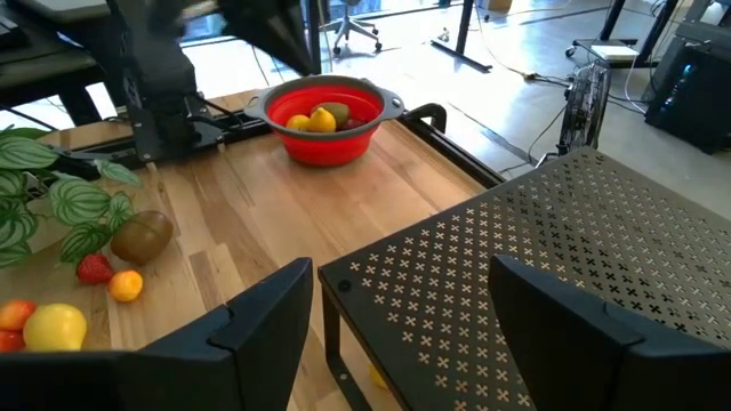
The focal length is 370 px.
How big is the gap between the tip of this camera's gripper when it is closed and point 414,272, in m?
0.157

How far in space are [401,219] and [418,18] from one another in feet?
14.420

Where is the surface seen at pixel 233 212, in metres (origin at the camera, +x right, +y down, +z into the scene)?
(-0.191, 0.011, 0.508)

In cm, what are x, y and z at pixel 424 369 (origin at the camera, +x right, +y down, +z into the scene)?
(3.0, 9.4, 21.1)

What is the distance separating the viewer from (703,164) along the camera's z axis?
2.183 m

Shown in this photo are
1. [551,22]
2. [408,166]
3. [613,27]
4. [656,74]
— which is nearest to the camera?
[408,166]

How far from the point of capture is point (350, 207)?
1.709ft

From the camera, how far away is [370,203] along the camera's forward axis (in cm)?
52.6

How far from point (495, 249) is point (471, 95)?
2.816 meters

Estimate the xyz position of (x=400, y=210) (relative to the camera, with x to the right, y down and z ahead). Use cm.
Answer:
(3.9, 0.8, 51.5)

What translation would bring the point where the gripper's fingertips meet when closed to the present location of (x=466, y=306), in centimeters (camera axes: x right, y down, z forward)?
(5.1, 4.8, 13.3)

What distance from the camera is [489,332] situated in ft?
0.750

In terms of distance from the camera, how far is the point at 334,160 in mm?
570

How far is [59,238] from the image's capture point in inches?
17.64

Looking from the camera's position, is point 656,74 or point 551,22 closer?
point 656,74

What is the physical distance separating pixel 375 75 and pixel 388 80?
0.155 m

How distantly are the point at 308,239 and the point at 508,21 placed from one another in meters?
4.812

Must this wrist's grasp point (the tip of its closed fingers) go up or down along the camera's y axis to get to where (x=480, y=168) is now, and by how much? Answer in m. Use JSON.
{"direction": "up", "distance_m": 0.075}

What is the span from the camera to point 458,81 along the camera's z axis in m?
3.053

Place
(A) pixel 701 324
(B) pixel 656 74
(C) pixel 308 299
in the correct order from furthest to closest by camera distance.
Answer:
(B) pixel 656 74
(A) pixel 701 324
(C) pixel 308 299

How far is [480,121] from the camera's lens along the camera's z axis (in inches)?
100.60

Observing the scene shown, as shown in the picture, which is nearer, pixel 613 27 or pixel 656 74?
pixel 656 74

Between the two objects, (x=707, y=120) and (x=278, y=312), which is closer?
(x=278, y=312)

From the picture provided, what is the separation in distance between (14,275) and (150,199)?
16.7 cm

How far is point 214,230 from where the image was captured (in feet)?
1.584

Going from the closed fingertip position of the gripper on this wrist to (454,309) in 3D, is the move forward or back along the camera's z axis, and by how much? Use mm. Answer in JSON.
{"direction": "forward", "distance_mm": 132}

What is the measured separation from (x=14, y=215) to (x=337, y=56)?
338.7 centimetres
